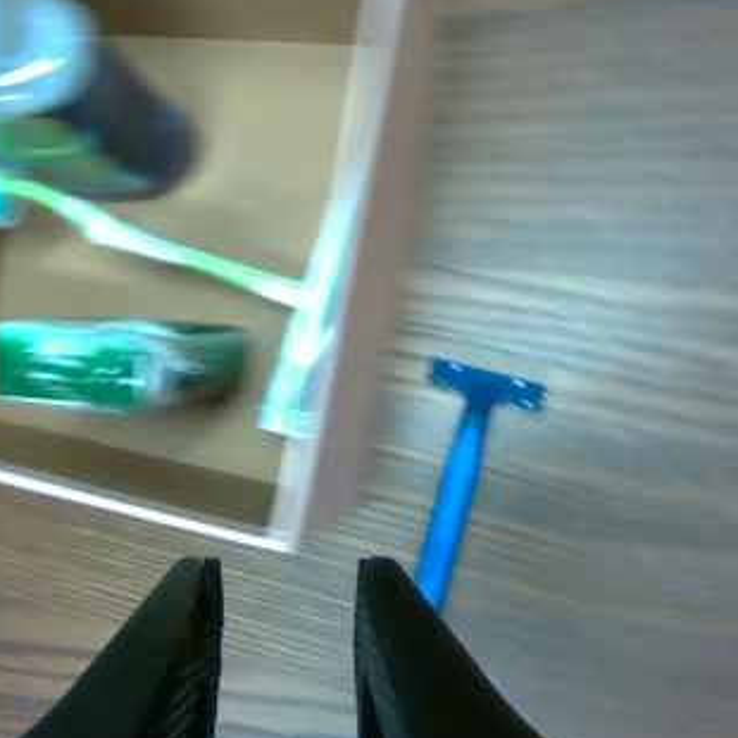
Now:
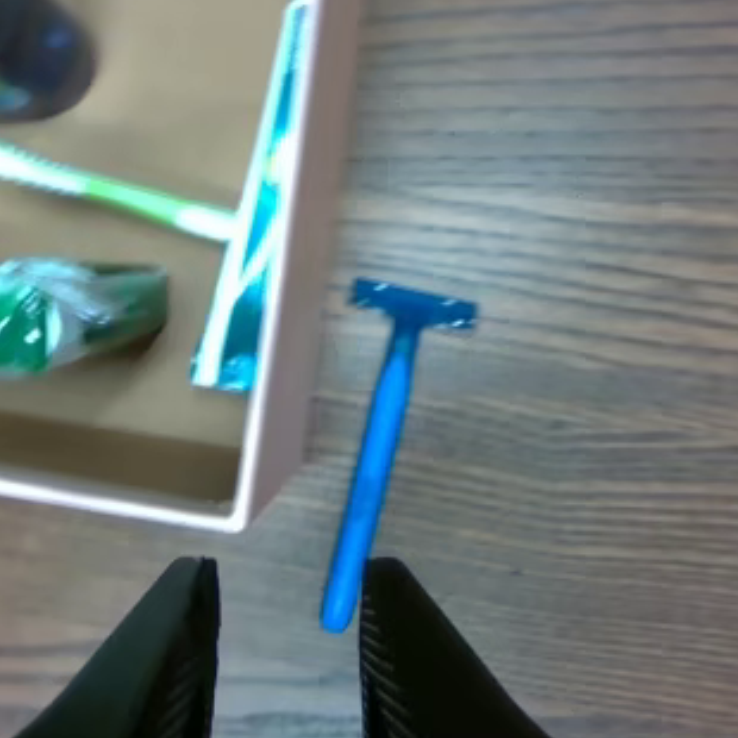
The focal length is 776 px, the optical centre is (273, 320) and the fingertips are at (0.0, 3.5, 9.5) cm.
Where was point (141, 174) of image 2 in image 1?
[228, 247]
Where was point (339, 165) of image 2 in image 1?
[403, 245]
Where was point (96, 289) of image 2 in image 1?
[188, 345]
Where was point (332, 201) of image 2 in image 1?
[397, 276]
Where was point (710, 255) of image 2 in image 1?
out of view
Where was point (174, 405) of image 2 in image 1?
[244, 447]
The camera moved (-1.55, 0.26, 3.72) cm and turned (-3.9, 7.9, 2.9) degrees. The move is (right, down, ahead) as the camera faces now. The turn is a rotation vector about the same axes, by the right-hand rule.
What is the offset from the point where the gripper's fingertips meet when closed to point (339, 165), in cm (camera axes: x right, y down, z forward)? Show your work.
Same point in image 1: (403, 245)
Lens distortion: small
Without the rotation = (403, 245) rotated by (3.9, -7.9, -2.9) degrees = (290, 189)
Parallax in x = 290 - 339 = -49 px
Pixels from centre = 290 - 273 = 17 px
Depth = (focal length · move right - pixels from centre · move ahead) / parallax = (776 · (-1.55) - 17 · 3.72) / (-49) = (-1202.8 - 63.24) / (-49) = -1266.04 / (-49) = 25.8 cm
Right of the camera = (x - centre x) · depth / focal length = (339 - 273) · 25.8 / 776 = 2.2 cm
Down from the camera = (y - centre y) · depth / focal length = (165 - 320) · 25.8 / 776 = -5.2 cm
Offset = (right, down, depth) - fingertips = (2.2, -5.2, 25.8) - (0.0, 3.5, 9.5) = (2.2, -8.7, 16.3) cm
Would closing now pinch that exact spot? no
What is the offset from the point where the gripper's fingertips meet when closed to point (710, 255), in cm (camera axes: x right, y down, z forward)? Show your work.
Same point in image 1: out of view, so can't triangulate
Depth by eye ≈ 24.7 cm
Right of the camera = (x - centre x) · depth / focal length = (710 - 273) · 24.7 / 776 = 13.9 cm
Down from the camera = (y - centre y) · depth / focal length = (255 - 320) · 24.7 / 776 = -2.1 cm
Offset = (right, down, depth) - fingertips = (13.9, -2.1, 24.7) - (0.0, 3.5, 9.5) = (13.9, -5.6, 15.2) cm
Would closing now pinch that exact spot? no
